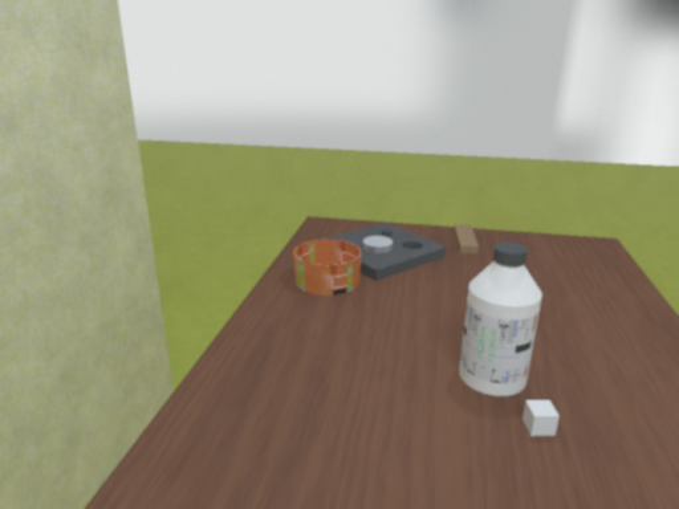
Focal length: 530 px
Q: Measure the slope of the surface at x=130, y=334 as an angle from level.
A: Approx. 90°.
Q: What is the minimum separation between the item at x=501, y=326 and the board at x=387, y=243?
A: Approx. 0.22 m.
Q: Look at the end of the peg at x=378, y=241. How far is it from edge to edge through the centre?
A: Approx. 0.05 m.
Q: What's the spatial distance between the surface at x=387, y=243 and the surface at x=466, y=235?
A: Approx. 0.16 m.
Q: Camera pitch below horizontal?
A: Approx. 23°.
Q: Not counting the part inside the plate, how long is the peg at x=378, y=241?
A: Approx. 0.01 m.
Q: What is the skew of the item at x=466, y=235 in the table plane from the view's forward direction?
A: Approx. 6°.
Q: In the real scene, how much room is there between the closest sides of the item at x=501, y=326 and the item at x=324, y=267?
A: Approx. 0.21 m.
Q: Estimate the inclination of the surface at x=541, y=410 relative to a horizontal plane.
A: Approx. 3°.
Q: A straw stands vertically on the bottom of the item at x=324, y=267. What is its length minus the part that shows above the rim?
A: Approx. 0.04 m.
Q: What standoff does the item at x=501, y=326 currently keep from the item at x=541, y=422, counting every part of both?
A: Approx. 0.04 m.
